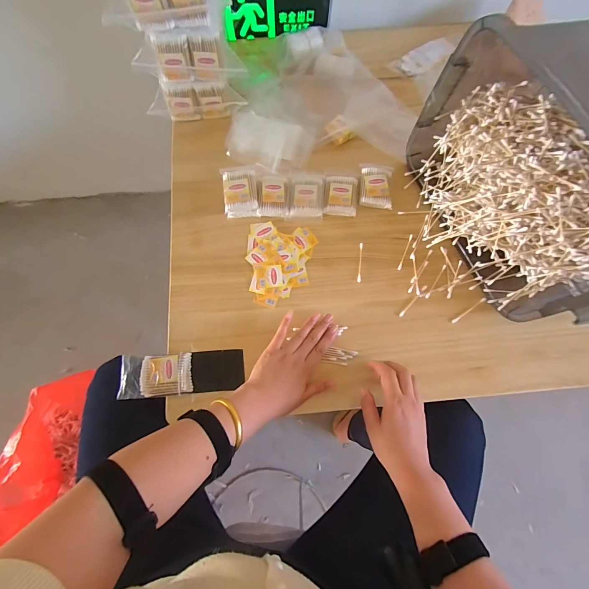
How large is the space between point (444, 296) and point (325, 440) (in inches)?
23.74

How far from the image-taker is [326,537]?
18.26 inches

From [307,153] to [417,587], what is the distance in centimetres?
62.6

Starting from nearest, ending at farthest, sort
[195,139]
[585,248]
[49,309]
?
[585,248] < [195,139] < [49,309]

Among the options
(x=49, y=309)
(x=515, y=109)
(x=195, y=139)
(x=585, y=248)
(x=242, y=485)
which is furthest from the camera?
(x=49, y=309)

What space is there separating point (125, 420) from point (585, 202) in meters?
0.687

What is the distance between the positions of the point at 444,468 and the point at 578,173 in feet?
1.457

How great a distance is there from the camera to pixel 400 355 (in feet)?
1.667

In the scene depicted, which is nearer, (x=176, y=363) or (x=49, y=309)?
(x=176, y=363)

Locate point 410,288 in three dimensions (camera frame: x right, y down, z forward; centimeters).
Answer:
(19.0, -1.0, 53.0)

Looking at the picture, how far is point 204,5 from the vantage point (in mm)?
494

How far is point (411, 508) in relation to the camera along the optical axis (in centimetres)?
35.9

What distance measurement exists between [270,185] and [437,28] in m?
0.481

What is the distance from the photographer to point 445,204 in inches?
21.17

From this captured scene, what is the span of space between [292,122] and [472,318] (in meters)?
0.470

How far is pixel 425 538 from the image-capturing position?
34.0 centimetres

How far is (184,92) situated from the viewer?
0.585m

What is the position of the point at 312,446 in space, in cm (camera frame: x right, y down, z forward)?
(5.2, 43.7, 93.1)

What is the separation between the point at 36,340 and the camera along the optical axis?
3.277 ft

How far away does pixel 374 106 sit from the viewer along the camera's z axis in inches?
24.43

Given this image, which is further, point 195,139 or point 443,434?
point 195,139

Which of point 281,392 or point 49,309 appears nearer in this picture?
point 281,392

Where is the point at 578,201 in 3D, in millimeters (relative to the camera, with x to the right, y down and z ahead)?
(360, -118, 411)
